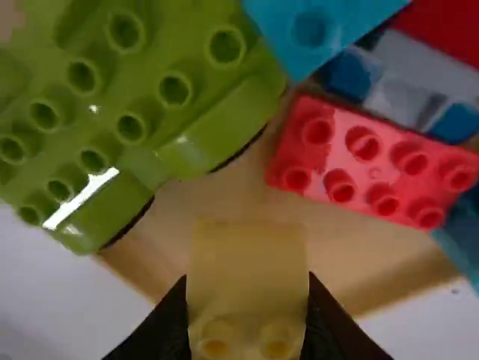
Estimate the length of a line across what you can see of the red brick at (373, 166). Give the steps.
True size ~ 3.1 cm
Opposite edges: (358, 211), (390, 122)
Size in the image = sqrt((390 - 358)**2 + (211 - 122)**2) = 95 px
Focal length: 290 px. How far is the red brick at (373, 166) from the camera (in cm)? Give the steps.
Depth = focal length * true size / size in the image = 290 * 3.1 / 95 = 9.5 cm
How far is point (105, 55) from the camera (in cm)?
6.8
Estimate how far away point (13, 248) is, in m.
0.132
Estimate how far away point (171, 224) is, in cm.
11.7
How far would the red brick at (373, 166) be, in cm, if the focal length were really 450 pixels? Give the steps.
Depth = focal length * true size / size in the image = 450 * 3.1 / 95 = 14.7 cm
